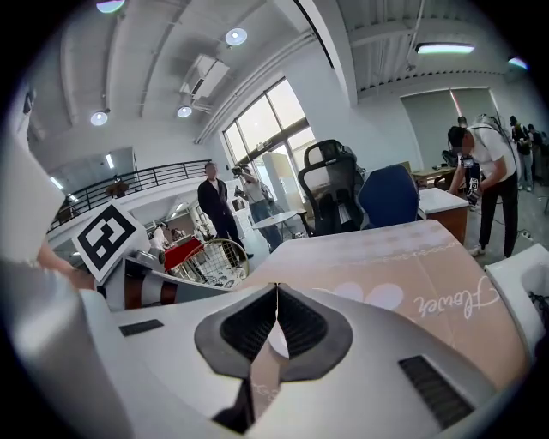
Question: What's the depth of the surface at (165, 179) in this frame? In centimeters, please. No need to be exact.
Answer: It's roughly 392 cm from the lens.

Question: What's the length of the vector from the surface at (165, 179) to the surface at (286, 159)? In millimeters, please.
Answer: Close to 4512 mm.

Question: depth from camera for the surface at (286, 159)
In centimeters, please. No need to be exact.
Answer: Roughly 356 cm from the viewpoint.

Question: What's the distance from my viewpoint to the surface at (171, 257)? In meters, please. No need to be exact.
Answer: I'd say 1.38 m.

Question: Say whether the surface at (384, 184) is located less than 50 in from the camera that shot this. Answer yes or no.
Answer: yes

